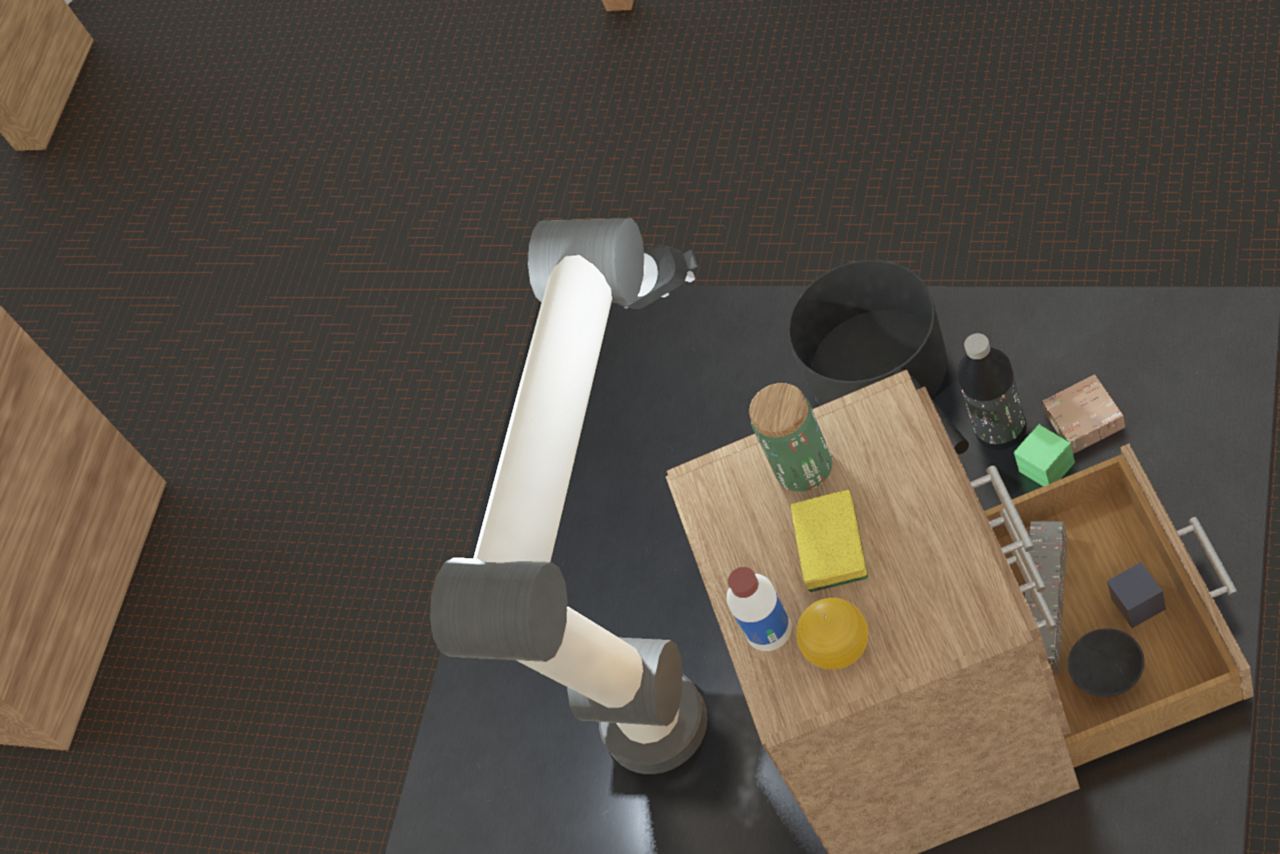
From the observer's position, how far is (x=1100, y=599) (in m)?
2.557

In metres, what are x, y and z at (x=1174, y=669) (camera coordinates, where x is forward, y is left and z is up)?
(2.480, -0.641, -0.291)

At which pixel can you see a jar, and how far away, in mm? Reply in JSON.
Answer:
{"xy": [790, 437], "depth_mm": 2220}

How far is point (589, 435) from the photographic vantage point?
9.651 ft

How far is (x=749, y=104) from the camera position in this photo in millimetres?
4482

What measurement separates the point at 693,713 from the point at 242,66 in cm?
291.0

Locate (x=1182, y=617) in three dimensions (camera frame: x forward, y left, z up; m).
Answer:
(2.512, -0.659, -0.231)

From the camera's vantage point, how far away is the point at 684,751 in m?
2.603

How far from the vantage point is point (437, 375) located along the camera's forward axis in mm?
4334

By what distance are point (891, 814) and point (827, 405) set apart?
473 mm

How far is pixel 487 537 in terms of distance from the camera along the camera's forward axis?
222.5cm

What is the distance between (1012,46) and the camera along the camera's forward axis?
435.0 cm

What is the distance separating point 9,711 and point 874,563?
2.291 m

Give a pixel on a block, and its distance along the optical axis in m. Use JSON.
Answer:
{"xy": [1044, 456], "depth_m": 2.647}

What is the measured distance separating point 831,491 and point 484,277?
2243mm

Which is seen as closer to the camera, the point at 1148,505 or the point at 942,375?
the point at 1148,505

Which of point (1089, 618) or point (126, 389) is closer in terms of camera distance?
point (1089, 618)

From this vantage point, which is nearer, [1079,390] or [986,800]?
[986,800]

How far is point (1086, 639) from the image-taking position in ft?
8.230
